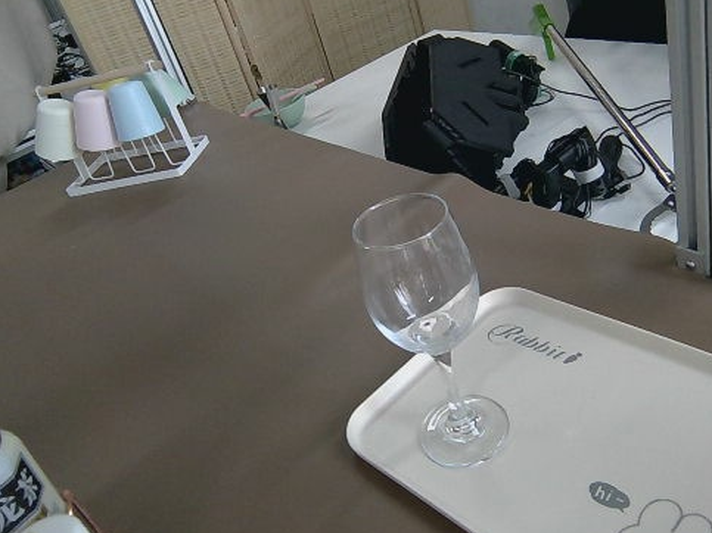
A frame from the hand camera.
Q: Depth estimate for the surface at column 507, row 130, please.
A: 971 millimeters from the camera.
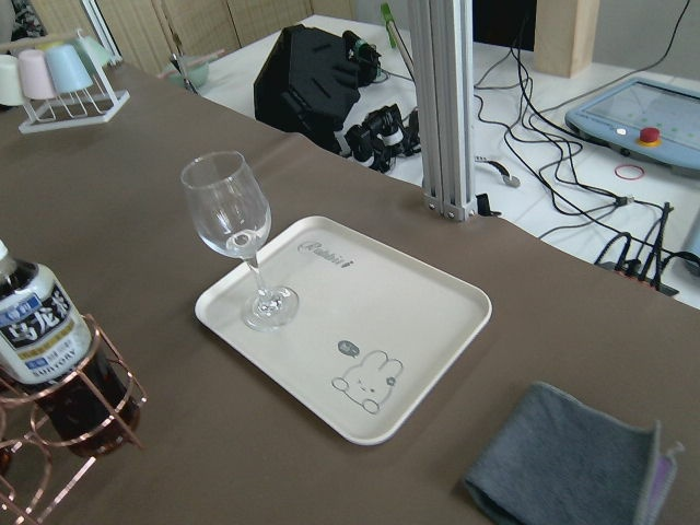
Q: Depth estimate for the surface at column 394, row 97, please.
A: 1197 millimeters from the camera.
